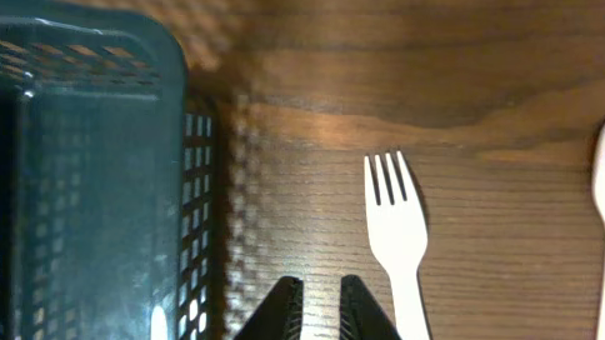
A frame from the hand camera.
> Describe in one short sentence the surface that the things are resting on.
They are resting on a brown wooden surface with visible grain.
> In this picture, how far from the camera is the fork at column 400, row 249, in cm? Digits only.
19.1
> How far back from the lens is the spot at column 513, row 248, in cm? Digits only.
19.1
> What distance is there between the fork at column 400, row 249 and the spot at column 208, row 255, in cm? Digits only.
9.2
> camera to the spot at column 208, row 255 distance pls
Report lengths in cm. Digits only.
19.9
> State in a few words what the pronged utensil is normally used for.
eating food
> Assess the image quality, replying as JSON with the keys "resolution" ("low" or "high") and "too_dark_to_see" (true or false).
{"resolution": "low", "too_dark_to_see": false}
